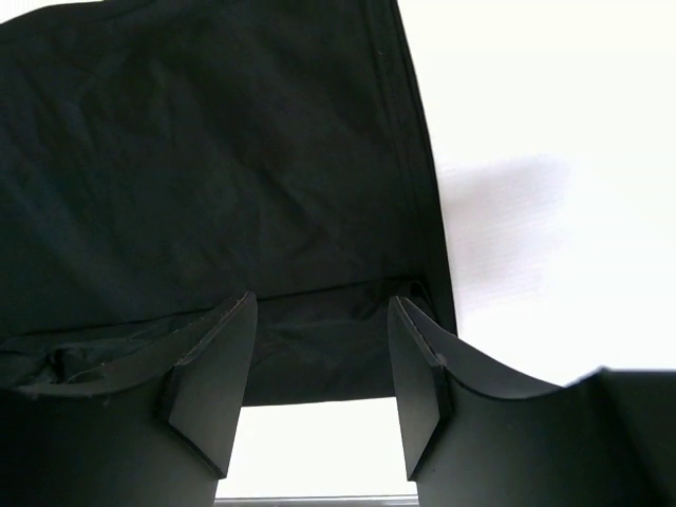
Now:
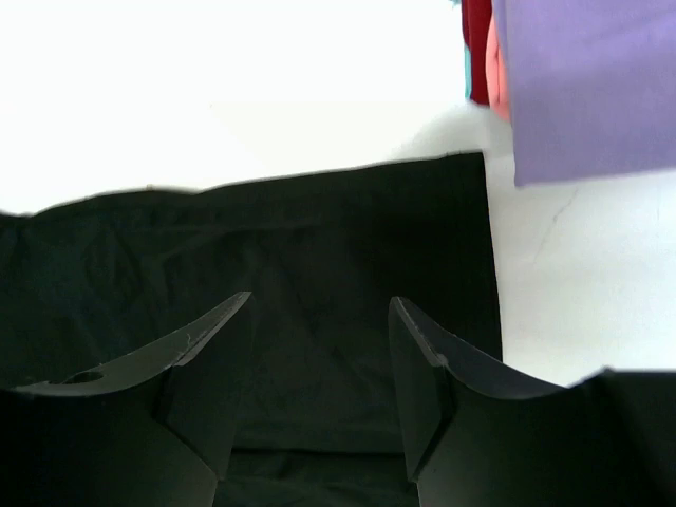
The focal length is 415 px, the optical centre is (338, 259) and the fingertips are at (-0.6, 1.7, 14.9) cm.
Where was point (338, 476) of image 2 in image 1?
[283, 314]
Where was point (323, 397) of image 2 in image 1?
[262, 231]
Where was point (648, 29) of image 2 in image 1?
out of view
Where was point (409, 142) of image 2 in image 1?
out of view
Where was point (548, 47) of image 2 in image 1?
out of view
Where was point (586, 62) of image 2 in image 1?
out of view
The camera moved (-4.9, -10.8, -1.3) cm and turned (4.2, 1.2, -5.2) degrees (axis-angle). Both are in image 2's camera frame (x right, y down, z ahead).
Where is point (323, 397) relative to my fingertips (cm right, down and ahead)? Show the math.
Same point in image 1: (262, 231)
Lens distortion: small
With the camera's turn undone = (262, 231) rotated by (-4.2, -1.2, 5.2) degrees = (255, 254)
Parallax in y = 254 − 397 = -143 px
Pixels from centre = 254 − 259 = -5 px
Depth = (focal length × move down − pixels from centre × move ahead) ÷ parallax = (415 × (-10.8) − (-5) × (-1.3)) ÷ (-143) = (-4482 − 6.5) ÷ (-143) = -4488.5 ÷ (-143) = 31.4 cm
Right of the camera = (x − centre x) × depth ÷ focal length = (323 − 338) × 31.4 ÷ 415 = -1.1 cm
Down from the camera = (y − centre y) × depth ÷ focal length = (397 − 259) × 31.4 ÷ 415 = 10.4 cm
From the fingertips = (right, down, depth) − fingertips = (-1.1, 10.4, 31.4) − (-0.6, 1.7, 14.9) = (-0.5, 8.7, 16.5) cm
Between the fingers? no
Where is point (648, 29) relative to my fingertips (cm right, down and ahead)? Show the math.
Same point in image 1: out of view, so can't triangulate
Estimated depth ≈ 13.3 cm
Right of the camera = (x − centre x) × depth ÷ focal length = (648 − 338) × 13.3 ÷ 415 = 9.9 cm
Down from the camera = (y − centre y) × depth ÷ focal length = (29 − 259) × 13.3 ÷ 415 = -7.4 cm
From the fingertips = (right, down, depth) − fingertips = (9.9, -7.4, 13.3) − (-0.6, 1.7, 14.9) = (10.5, -9.1, -1.6) cm
Between the fingers? no
